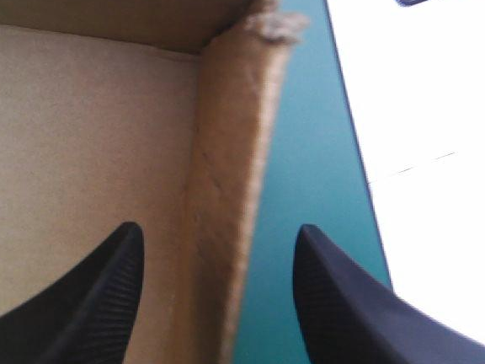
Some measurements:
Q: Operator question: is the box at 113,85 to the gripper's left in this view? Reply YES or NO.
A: YES
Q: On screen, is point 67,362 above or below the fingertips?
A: Below
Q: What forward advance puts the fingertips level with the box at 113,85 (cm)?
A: 7.2 centimeters
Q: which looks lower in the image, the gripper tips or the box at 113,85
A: The gripper tips
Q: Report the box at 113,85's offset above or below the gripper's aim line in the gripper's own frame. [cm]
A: Up 3.4 centimeters
